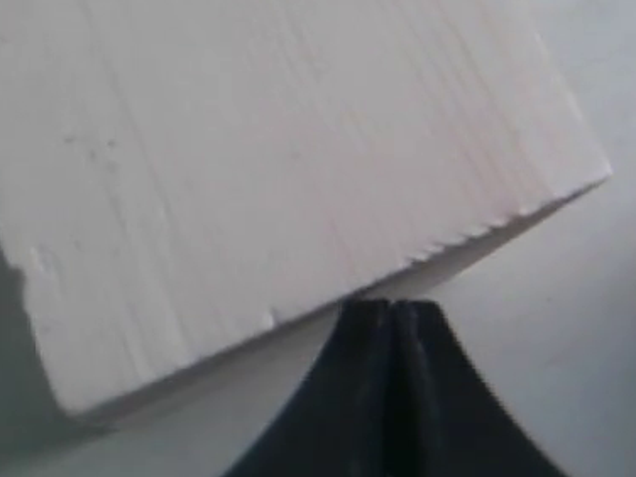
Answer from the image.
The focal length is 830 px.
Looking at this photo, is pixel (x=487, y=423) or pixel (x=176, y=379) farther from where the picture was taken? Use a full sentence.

In terms of distance to the camera, between pixel (x=487, y=423) and pixel (x=176, y=379) the larger belongs to pixel (x=176, y=379).

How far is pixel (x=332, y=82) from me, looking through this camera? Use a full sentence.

Looking through the camera, pixel (x=332, y=82) is about 0.114 m away.

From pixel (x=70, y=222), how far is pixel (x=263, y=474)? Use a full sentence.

The vector from pixel (x=70, y=222) to pixel (x=263, y=474) has a length of 0.044 m.

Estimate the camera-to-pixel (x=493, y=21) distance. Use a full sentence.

The distance between the lens and pixel (x=493, y=21) is 0.120 m.

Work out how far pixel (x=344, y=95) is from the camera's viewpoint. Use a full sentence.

From the lens, pixel (x=344, y=95) is about 0.114 m away.

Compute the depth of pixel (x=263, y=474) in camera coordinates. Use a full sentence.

Pixel (x=263, y=474) sits 0.077 m from the camera.

